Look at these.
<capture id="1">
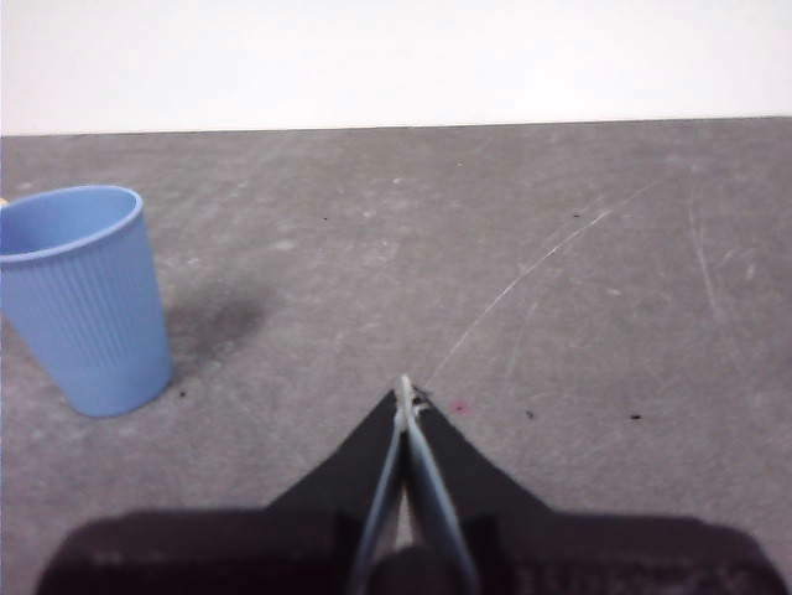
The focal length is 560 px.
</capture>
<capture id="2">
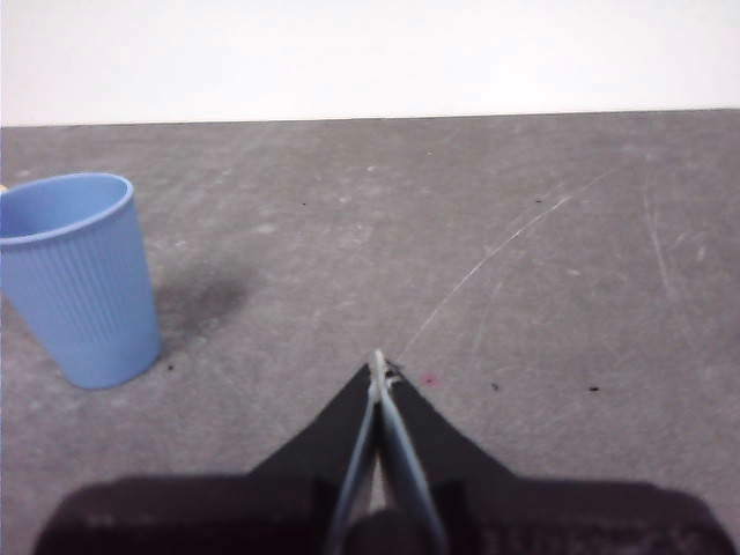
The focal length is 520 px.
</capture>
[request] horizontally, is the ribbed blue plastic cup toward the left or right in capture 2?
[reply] left
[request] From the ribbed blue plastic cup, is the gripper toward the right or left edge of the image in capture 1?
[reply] right
